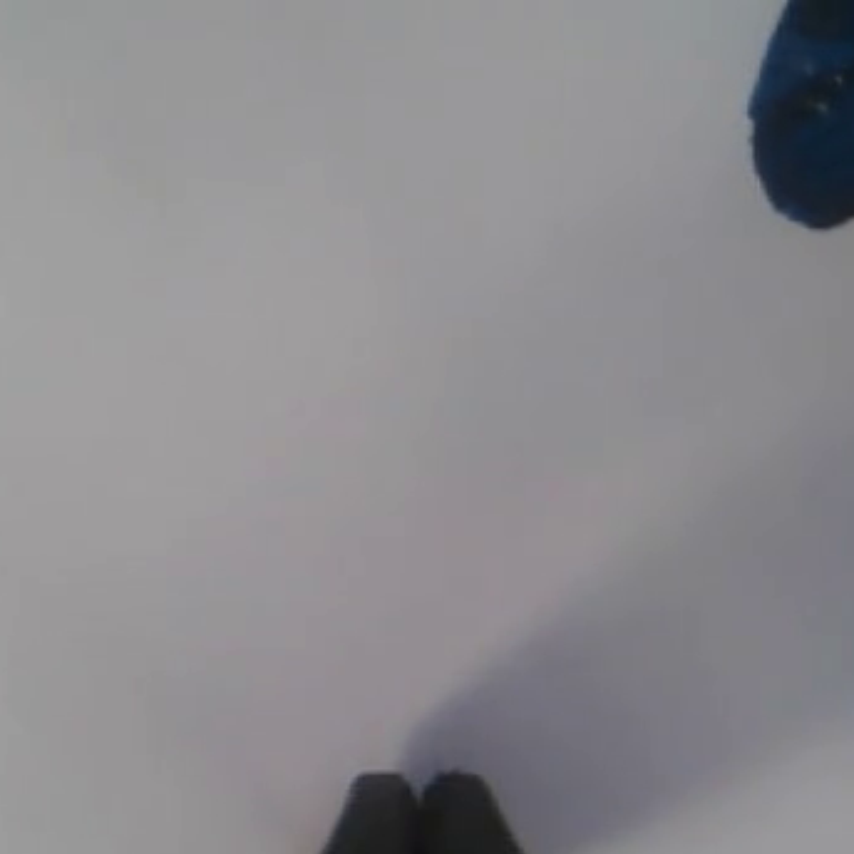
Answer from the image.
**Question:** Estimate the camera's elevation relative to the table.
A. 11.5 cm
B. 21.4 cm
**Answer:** A

